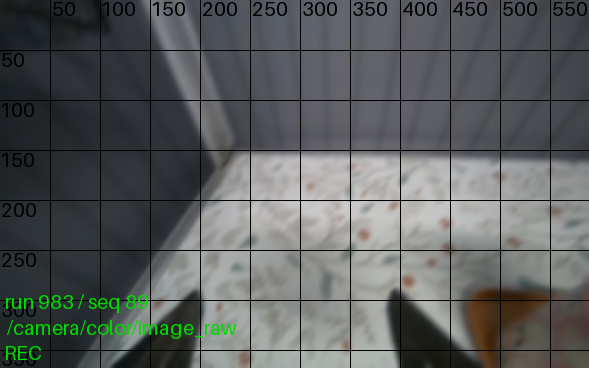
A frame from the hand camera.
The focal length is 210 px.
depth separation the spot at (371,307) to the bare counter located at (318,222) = 3.6 inches.
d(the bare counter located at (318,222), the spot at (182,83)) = 14.8 inches.
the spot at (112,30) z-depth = 11.9 inches.
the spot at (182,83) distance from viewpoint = 16.5 inches.
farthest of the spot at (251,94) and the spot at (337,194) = The spot at (251,94).
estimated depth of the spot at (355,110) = 16.3 inches.
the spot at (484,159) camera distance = 14.6 inches.
